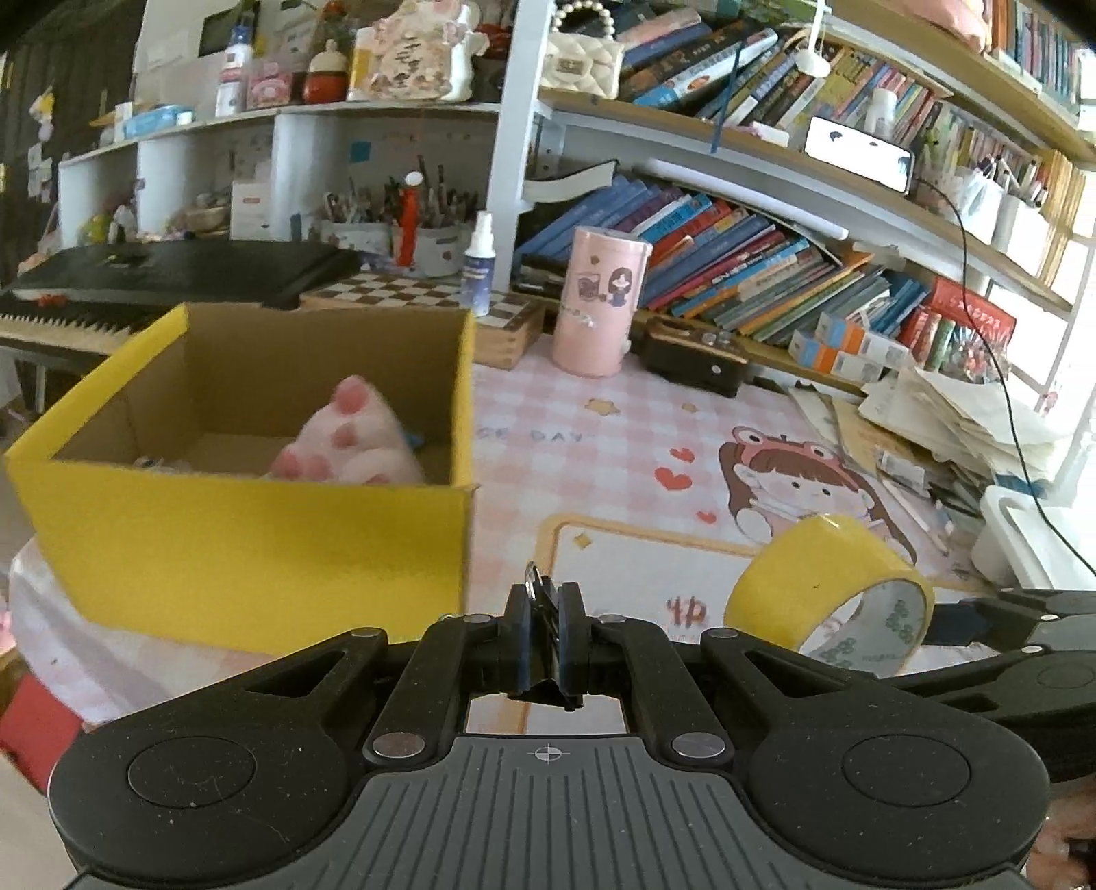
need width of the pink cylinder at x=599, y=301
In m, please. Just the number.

0.080

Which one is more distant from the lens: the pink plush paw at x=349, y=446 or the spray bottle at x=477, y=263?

spray bottle

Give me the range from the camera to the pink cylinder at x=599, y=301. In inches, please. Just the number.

20.3

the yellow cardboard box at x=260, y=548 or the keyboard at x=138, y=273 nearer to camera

yellow cardboard box

